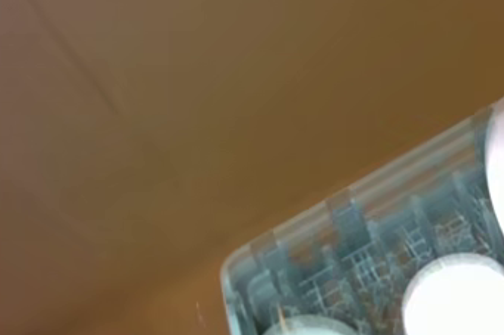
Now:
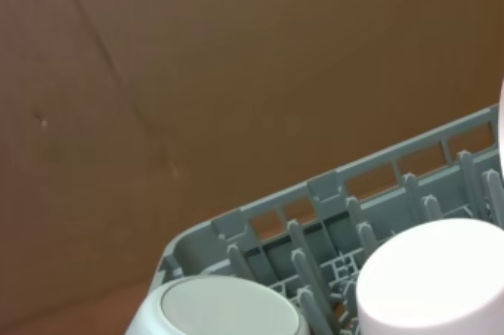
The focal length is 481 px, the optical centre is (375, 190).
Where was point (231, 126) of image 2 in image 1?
[239, 145]
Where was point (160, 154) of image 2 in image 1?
[178, 178]
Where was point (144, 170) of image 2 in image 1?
[165, 193]
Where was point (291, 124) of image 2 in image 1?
[293, 136]
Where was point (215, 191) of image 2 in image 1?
[230, 200]
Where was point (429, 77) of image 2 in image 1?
[411, 80]
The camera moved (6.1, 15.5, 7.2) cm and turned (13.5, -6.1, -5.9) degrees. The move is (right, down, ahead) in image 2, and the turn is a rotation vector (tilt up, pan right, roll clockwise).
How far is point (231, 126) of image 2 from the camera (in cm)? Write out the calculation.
Match in image 1: (239, 145)
Lens distortion: small
Corrected for the turn = (239, 145) rotated by (-13.5, 6.1, 5.9) degrees = (292, 248)
Disparity in y = 248 - 126 = 122 px
Pixels from centre = 248 - 190 = 58 px
Depth = (focal length * move down - pixels from centre * move ahead) / disparity = (481 * 15.5 - 58 * 7.2) / 122 = (7455.5 - 417.6) / 122 = 7037.9 / 122 = 57.7 cm
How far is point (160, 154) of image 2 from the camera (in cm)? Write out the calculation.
Match in image 1: (178, 178)
Lens distortion: small
Corrected for the turn = (178, 178) rotated by (-13.5, 6.1, 5.9) degrees = (229, 274)
Disparity in y = 274 - 154 = 120 px
Pixels from centre = 274 - 190 = 84 px
Depth = (focal length * move down - pixels from centre * move ahead) / disparity = (481 * 15.5 - 84 * 7.2) / 120 = (7455.5 - 604.8) / 120 = 6850.7 / 120 = 57.1 cm
